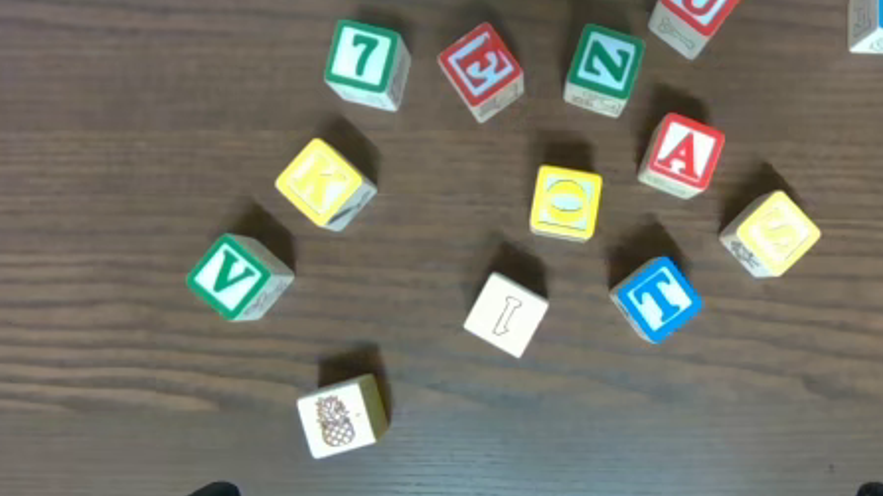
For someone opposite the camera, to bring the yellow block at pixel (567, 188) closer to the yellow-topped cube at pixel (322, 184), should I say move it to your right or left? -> Right.
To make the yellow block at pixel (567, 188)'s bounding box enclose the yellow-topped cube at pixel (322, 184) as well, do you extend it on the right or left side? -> Left.
